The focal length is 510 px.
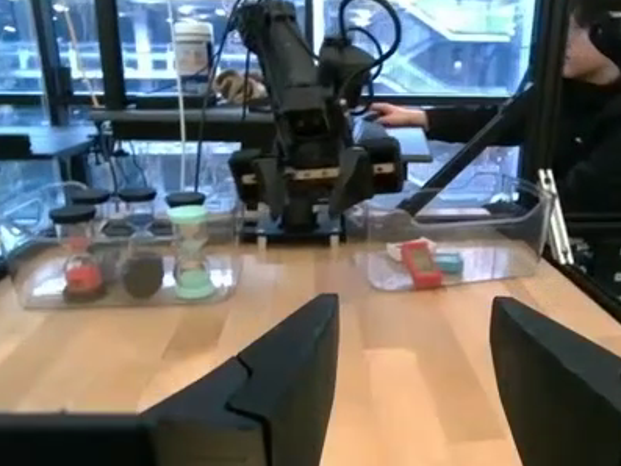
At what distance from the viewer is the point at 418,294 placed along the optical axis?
59.2 cm

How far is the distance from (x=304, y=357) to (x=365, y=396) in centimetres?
36.3

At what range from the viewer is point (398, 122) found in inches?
58.69

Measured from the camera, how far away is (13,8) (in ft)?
10.79

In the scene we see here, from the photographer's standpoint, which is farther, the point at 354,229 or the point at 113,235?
the point at 354,229

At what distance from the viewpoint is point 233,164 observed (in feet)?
1.86

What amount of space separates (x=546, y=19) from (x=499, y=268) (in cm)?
36.7

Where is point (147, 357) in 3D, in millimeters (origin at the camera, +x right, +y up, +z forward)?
(-149, -115, 488)

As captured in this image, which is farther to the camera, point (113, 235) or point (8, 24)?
point (8, 24)

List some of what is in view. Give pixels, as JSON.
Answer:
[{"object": "person", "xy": [596, 114]}]

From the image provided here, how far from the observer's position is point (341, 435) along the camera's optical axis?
0.38 meters

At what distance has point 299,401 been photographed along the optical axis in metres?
0.07

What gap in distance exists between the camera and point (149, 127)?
1221 mm

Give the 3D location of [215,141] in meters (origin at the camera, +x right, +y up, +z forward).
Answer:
(-0.210, 0.206, 1.165)

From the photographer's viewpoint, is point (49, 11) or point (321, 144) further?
point (49, 11)

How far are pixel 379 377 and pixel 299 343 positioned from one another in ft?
1.25

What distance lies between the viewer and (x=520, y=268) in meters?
0.64

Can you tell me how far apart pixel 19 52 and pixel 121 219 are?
337.2 cm
